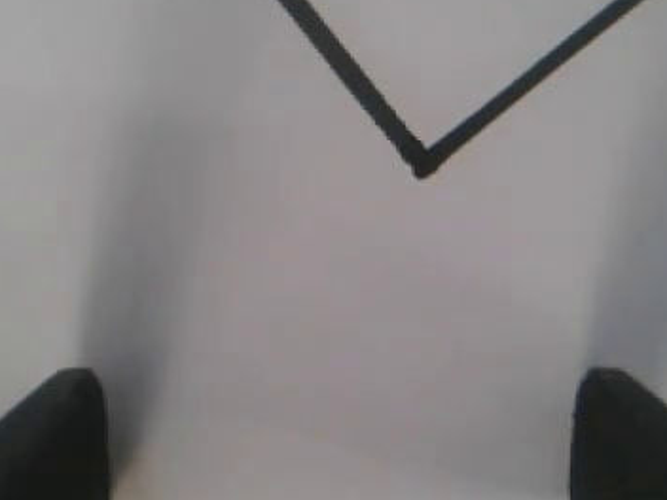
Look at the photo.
Measured in 3D, the distance from the surface at (601, 332) to the surface at (499, 451) is 0.9 inches.
The camera is separated from the surface at (468, 184) by 5.0 inches.
Between the surface at (6, 499) and the surface at (499, 451), the lens is nearest to the surface at (6, 499).
Seen from the camera, the surface at (601, 332) lies at a depth of 5.1 inches.
The surface at (88, 4) is at a depth of 4.9 inches.
Measured from the camera, the surface at (395, 78) is 4.9 inches away.
From the lens, the surface at (429, 224) is about 5.1 inches away.
